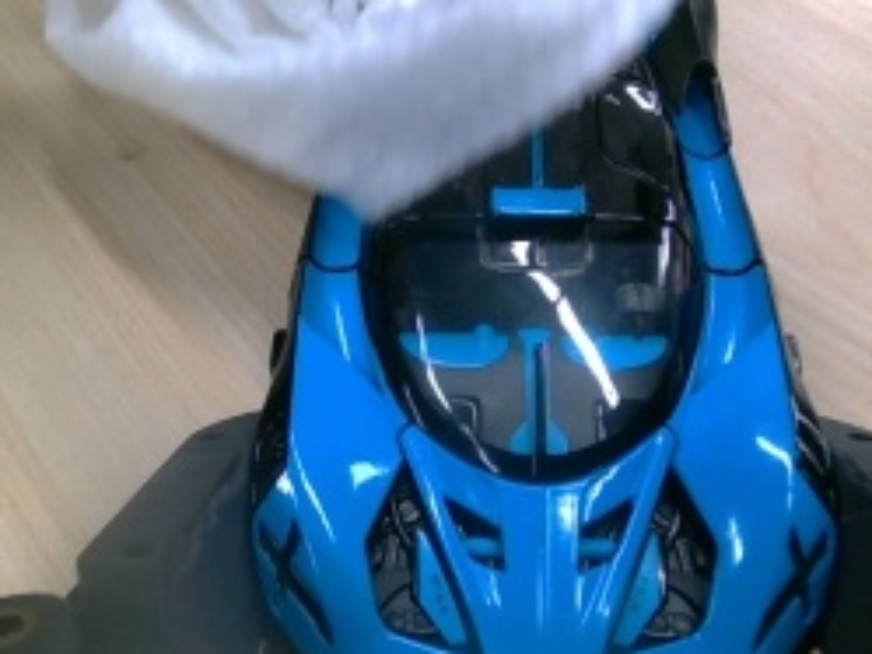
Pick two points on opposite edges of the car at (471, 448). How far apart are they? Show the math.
Real size ≈ 5.9 cm
Opposite edges: (250, 506), (795, 363)
Apparent size = sqrt((795 - 250)^2 + (506 - 363)^2) = 563 px
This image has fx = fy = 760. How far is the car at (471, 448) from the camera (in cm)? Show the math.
Distance = focal length * real size / apparent size = 760 * 5.9 / 563 = 8.0 cm
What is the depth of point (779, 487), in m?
0.07
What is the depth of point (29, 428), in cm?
11.7
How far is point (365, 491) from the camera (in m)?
0.09
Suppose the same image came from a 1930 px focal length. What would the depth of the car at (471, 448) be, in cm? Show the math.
Distance = focal length * real size / apparent size = 1930 * 5.9 / 563 = 20.2 cm
